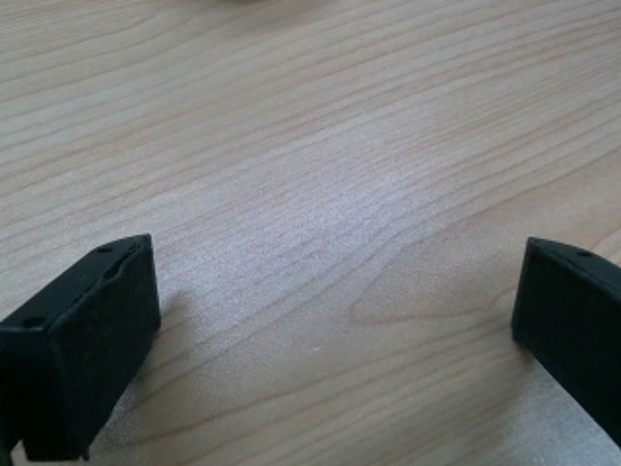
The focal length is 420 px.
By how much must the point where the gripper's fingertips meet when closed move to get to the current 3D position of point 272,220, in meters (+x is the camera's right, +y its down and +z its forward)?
(-0.016, -0.011, 0.000)

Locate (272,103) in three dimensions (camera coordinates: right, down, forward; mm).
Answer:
(-12, -41, 133)

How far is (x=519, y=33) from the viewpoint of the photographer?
153mm

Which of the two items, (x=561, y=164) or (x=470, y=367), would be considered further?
(x=561, y=164)

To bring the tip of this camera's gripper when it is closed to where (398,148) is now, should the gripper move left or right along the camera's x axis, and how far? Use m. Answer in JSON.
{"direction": "right", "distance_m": 0.021}

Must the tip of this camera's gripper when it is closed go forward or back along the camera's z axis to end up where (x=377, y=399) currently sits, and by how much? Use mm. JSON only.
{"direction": "back", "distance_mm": 19}

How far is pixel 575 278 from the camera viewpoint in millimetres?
74

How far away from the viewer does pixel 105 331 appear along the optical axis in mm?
69

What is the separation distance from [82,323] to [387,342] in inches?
2.60

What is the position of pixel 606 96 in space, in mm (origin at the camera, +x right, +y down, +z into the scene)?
(96, -45, 140)

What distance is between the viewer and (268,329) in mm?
101

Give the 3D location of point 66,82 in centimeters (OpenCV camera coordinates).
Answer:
(-8.0, -4.9, 13.4)

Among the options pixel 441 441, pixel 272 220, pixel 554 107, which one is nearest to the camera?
pixel 441 441

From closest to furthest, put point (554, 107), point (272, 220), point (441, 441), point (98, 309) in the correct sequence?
point (98, 309) < point (441, 441) < point (272, 220) < point (554, 107)

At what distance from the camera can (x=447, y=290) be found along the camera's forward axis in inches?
4.22

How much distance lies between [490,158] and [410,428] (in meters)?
0.080

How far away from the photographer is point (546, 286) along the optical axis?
8.1cm

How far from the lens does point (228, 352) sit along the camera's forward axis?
9.8 cm

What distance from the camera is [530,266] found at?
8.5cm

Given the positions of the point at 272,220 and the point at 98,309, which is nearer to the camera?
the point at 98,309

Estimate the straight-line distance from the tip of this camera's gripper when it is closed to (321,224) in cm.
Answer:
1.0

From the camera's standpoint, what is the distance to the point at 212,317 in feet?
0.333

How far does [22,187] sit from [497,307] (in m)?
0.132

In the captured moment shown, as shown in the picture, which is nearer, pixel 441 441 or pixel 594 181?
pixel 441 441

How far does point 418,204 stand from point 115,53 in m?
0.113

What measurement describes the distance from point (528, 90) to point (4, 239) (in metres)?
0.163

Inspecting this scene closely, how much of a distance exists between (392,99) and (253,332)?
8.5 centimetres
